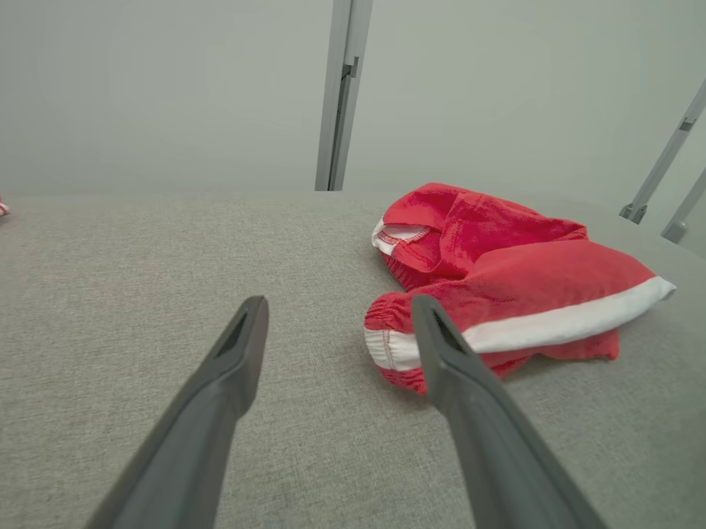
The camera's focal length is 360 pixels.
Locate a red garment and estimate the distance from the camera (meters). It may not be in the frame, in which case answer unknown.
510,272, 0.20 m

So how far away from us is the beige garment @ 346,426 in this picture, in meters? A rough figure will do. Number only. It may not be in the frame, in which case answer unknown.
unknown

